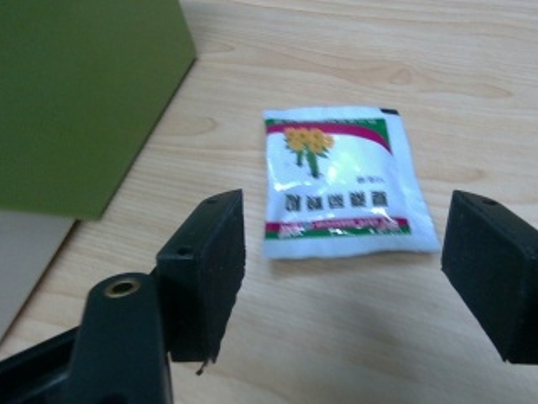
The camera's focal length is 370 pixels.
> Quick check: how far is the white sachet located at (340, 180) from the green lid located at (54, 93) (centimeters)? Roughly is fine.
roughly 11 centimeters
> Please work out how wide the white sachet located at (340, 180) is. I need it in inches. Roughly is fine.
Somewhere near 3 inches.
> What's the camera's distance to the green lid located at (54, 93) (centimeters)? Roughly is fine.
Somewhere near 13 centimeters.
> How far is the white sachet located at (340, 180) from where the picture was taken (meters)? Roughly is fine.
Its depth is about 0.16 meters.
